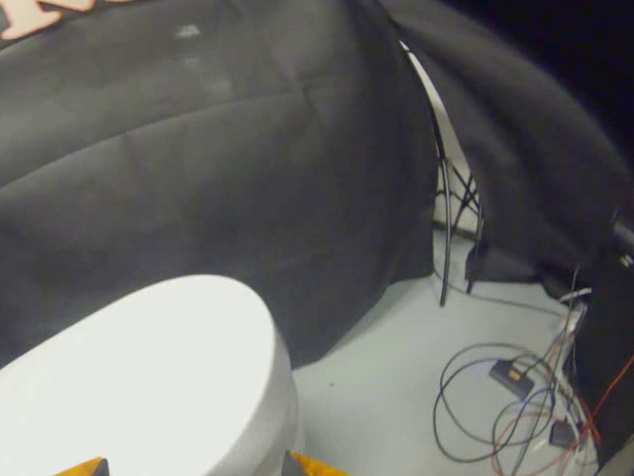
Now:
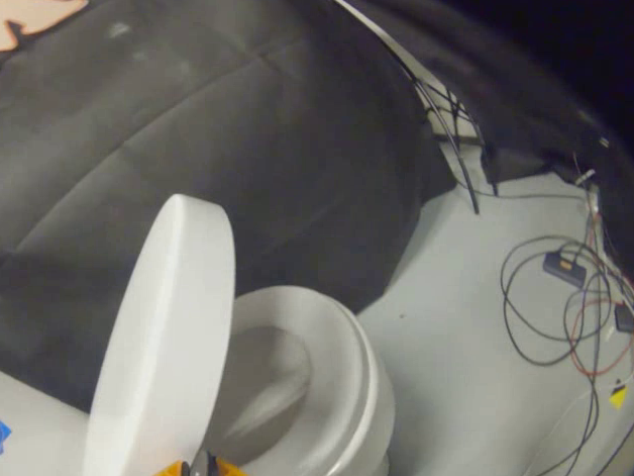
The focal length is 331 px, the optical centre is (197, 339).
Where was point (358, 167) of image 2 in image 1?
[344, 228]
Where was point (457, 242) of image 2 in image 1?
[411, 328]
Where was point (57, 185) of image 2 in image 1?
[48, 152]
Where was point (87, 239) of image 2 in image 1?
[50, 214]
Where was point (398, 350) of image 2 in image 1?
[317, 414]
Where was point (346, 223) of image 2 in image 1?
[308, 278]
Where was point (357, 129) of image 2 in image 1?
[360, 192]
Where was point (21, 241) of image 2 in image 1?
out of view
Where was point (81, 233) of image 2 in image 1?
[47, 207]
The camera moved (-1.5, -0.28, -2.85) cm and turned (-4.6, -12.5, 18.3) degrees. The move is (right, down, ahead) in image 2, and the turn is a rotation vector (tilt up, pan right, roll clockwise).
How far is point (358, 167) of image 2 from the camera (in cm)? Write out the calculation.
In image 1: (344, 228)
Lens distortion: too large to triangulate
Depth by eye ≈ 52.5 cm
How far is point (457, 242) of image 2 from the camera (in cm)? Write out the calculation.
In image 1: (411, 328)
Lens distortion: too large to triangulate
Depth by eye ≈ 59.4 cm
